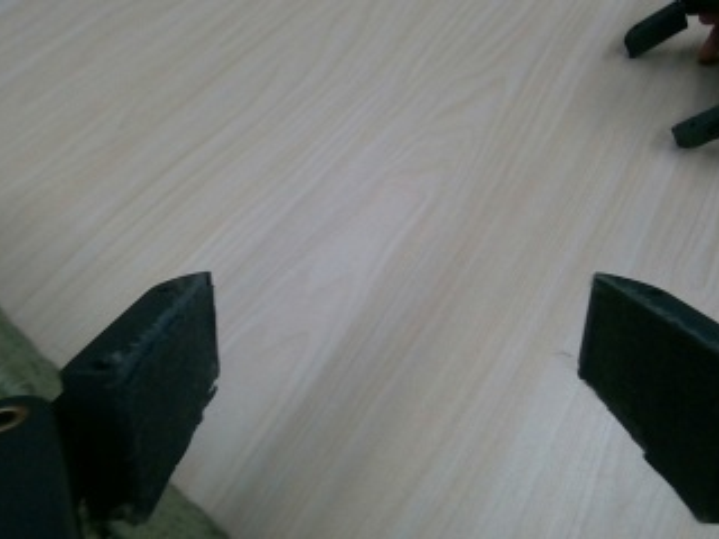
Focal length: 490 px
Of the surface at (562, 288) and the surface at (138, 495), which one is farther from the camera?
the surface at (562, 288)
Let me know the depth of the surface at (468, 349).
10.0 inches
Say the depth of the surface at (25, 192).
11.3 inches
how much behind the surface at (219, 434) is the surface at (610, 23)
6.5 inches
